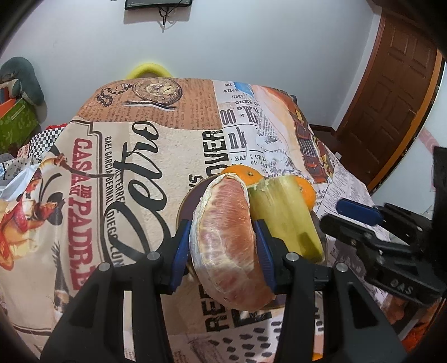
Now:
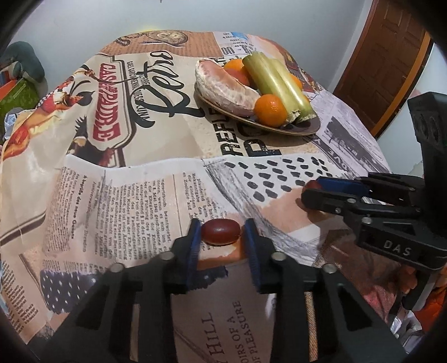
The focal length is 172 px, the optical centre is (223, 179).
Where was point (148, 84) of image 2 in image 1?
[122, 200]
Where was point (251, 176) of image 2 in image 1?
[234, 349]
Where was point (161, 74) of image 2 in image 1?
[140, 175]
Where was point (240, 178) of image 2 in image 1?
[223, 355]
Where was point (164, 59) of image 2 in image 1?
[146, 141]
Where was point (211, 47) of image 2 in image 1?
[209, 110]
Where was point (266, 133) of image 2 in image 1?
hidden
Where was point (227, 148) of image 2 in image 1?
[212, 324]
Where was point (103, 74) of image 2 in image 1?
[77, 159]
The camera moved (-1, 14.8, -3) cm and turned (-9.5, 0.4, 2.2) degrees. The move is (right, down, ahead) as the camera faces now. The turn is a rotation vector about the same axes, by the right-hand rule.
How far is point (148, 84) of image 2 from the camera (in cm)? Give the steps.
Same point in image 1: (122, 200)
Lens distortion: too large to triangulate
Estimated depth ≈ 22.0 cm
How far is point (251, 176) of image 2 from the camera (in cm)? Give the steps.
Same point in image 1: (234, 349)
Lens distortion: too large to triangulate
Estimated depth ≈ 16.0 cm
